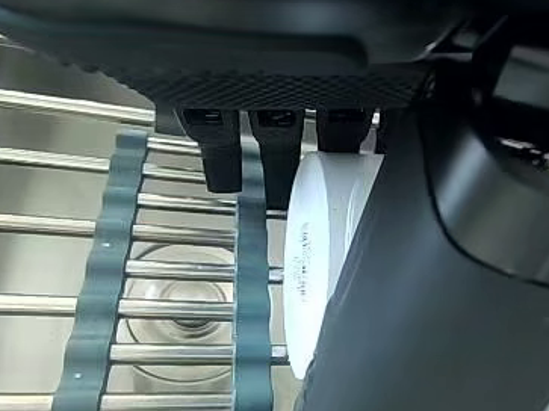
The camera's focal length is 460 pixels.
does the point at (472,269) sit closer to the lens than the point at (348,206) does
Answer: Yes
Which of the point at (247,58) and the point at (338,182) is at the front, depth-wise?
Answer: The point at (247,58) is closer to the camera.
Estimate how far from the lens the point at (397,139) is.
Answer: Roughly 6.7 cm.
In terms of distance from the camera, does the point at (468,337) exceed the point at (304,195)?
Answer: No
